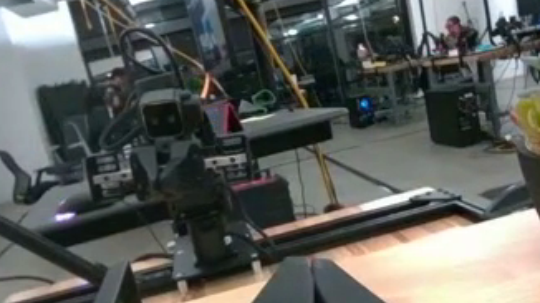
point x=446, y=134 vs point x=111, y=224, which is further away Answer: Point x=446, y=134
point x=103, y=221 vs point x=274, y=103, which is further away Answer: Point x=274, y=103
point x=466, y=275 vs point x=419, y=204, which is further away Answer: Point x=419, y=204
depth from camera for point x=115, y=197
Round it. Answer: 0.61 metres
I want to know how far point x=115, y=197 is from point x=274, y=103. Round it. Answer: 1.09 metres
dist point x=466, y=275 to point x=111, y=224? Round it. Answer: 0.97 metres
